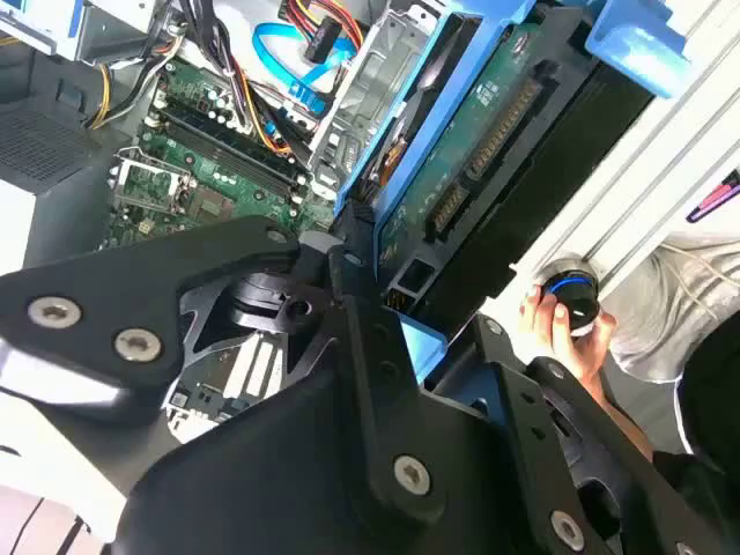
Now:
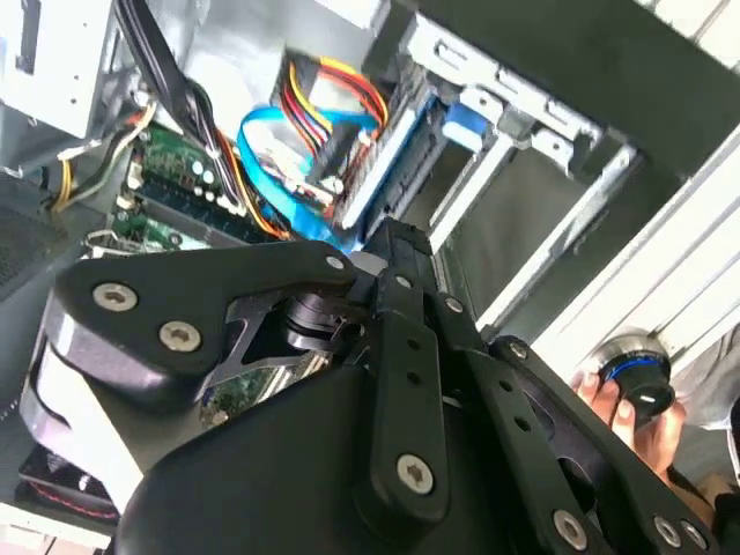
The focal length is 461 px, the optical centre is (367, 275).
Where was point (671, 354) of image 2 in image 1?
[600, 278]
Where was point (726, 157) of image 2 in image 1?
hidden
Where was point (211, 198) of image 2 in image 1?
[222, 121]
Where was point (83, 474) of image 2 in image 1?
hidden
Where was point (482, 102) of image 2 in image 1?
[423, 16]
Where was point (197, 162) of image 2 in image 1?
[212, 91]
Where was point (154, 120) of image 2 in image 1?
[178, 55]
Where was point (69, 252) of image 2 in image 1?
[104, 160]
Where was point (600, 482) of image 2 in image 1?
on the gripper
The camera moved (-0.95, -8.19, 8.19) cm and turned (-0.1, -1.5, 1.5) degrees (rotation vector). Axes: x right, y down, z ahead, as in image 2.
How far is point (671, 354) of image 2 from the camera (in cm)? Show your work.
Same point in image 1: (600, 278)
Lens distortion: small
With the camera's turn undone = (600, 278) rotated by (0.1, 1.5, -1.5) degrees = (615, 271)
Parallax in y = 271 − 354 = -83 px
Pixels from centre = 271 − 275 = -4 px
Depth = (focal length × move down − pixels from centre × move ahead) / parallax = (461 × (-8.19) − (-4) × 8.19) / (-83) = (-3775.59 − (-32.76)) / (-83) = -3742.83 / (-83) = 45.1 cm
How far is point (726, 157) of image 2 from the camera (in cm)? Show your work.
Same point in image 1: hidden, so can't triangulate
Depth ≈ 34.5 cm
